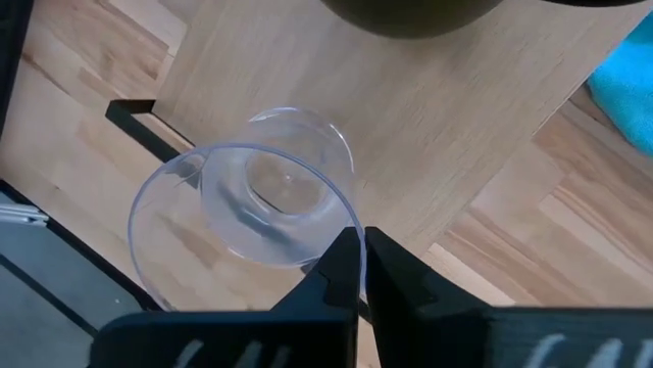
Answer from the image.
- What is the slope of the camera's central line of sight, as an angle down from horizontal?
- Roughly 69°
